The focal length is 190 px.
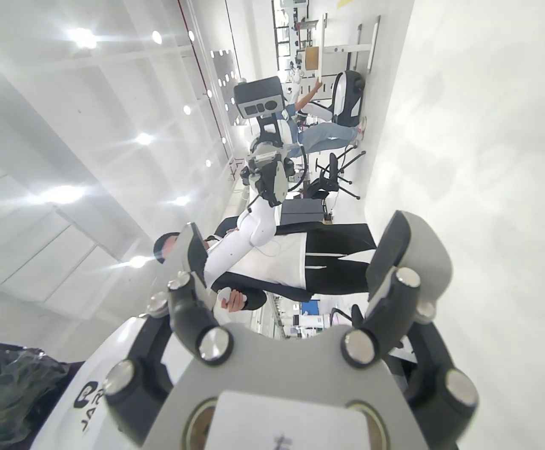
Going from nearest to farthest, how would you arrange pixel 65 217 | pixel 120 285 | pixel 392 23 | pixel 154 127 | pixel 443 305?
pixel 443 305
pixel 392 23
pixel 65 217
pixel 120 285
pixel 154 127

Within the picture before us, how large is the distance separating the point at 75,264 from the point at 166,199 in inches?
65.48

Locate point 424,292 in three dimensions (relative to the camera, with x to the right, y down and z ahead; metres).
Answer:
(0.051, 0.031, 0.071)

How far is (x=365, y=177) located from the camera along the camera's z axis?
2.470 metres

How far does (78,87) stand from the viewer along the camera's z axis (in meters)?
2.675

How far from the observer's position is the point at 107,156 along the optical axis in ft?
9.842

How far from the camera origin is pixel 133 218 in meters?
3.363

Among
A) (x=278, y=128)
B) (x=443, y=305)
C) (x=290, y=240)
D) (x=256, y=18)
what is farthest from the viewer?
(x=256, y=18)

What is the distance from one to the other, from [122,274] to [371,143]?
14.506 feet

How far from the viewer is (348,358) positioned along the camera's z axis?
53 mm

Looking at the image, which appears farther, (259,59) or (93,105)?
(259,59)

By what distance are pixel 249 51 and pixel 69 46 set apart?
366.1cm

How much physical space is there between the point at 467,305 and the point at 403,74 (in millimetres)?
383

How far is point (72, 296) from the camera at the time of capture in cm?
267.2

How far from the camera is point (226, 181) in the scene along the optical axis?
19.219 ft

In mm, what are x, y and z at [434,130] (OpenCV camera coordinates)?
(208, -114, 271)

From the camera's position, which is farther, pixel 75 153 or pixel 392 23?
pixel 75 153

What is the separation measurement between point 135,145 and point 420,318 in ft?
14.791

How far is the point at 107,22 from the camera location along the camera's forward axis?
2.993 m

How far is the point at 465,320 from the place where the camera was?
0.226 metres

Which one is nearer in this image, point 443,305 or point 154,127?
point 443,305

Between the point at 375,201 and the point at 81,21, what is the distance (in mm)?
4727

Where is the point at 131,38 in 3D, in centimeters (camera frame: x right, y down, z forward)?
(-277.8, -303.8, 335.1)
